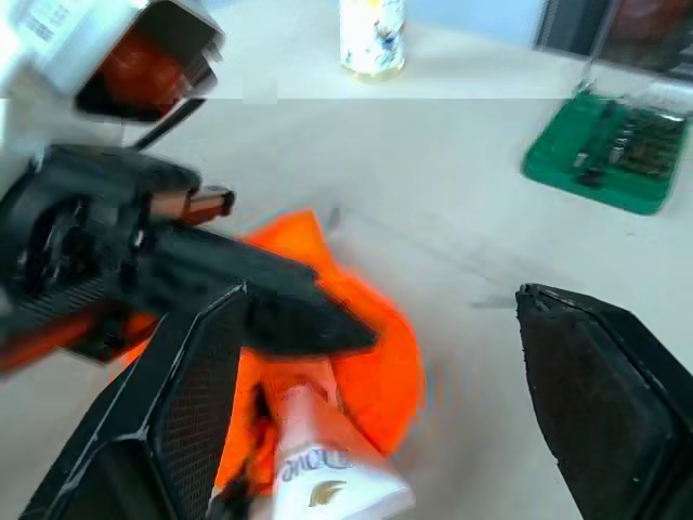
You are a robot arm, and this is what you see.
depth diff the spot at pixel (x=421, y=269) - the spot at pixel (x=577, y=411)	20.0 cm.
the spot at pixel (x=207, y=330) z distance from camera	7.4 cm.
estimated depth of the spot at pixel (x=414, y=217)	30.9 cm.
